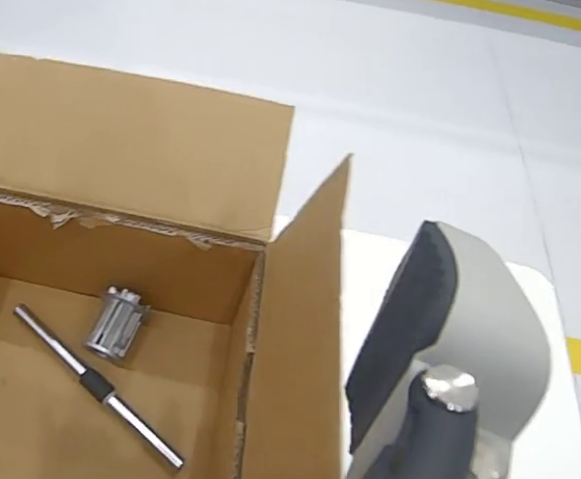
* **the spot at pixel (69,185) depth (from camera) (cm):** 39
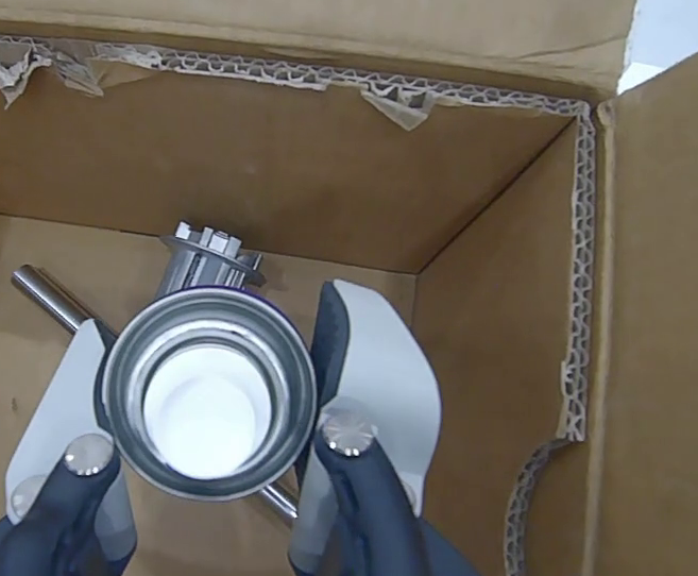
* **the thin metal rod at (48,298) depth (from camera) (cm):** 25
